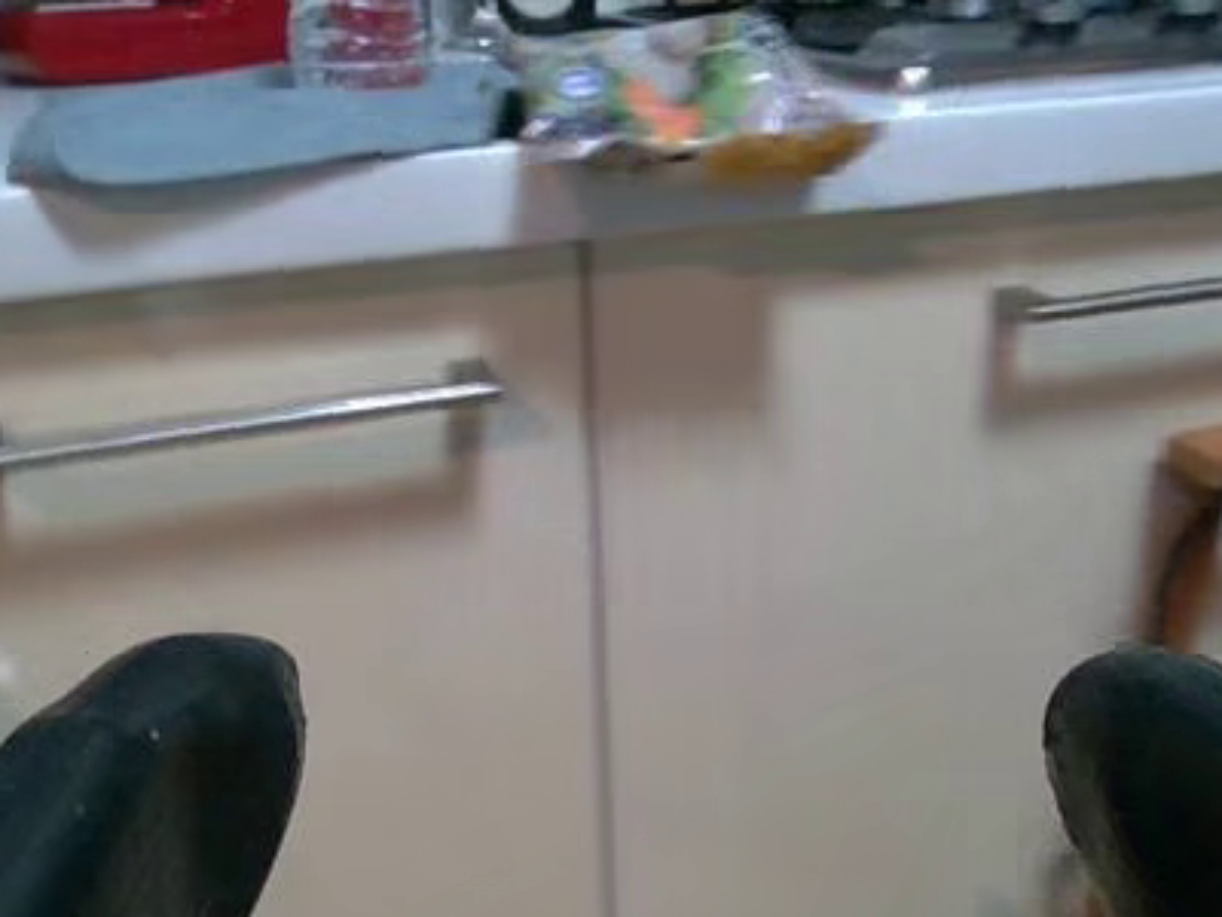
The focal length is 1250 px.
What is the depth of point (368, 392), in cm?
46.3
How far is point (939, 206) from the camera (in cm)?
50.0
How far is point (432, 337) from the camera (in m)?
0.461
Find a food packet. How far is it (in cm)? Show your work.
Position in the image: (710, 90)
Opposite edges: (526, 96), (829, 96)
Apparent size = 829 - 526 = 303 px
Real size: about 10.5 cm
Depth = focal length * real size / apparent size = 1250 * 10.5 / 303 = 43.3 cm
